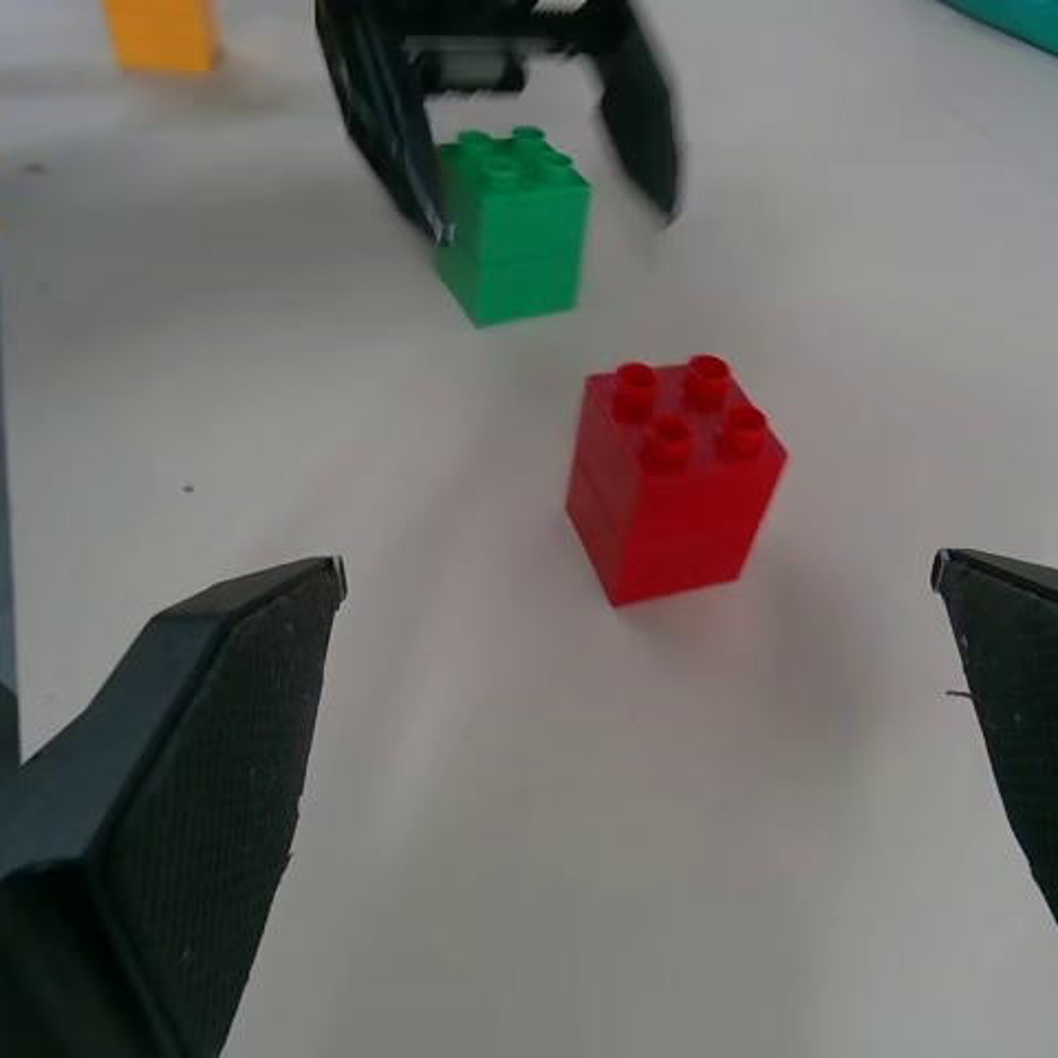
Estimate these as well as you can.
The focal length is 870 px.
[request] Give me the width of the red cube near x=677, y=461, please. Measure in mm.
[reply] 47 millimeters
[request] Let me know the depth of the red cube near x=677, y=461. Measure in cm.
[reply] 15.9 centimeters
